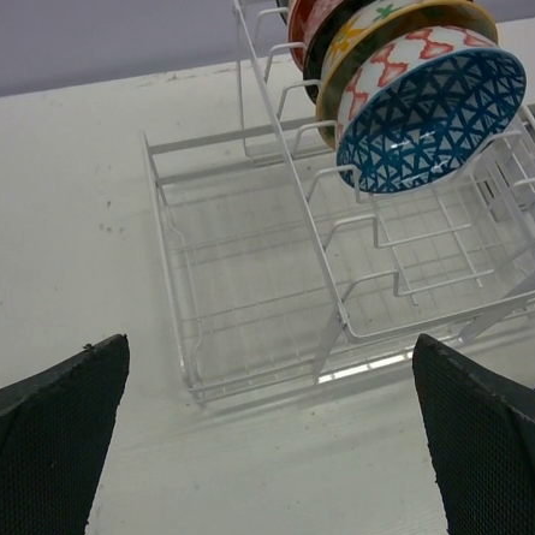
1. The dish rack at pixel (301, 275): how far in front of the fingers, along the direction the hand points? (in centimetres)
around 30.1 cm
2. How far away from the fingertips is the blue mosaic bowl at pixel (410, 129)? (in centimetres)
around 25.0 cm
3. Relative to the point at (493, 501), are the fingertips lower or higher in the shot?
higher
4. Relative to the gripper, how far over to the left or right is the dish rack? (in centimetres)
right by 2.2 cm
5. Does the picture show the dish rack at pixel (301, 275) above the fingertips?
yes
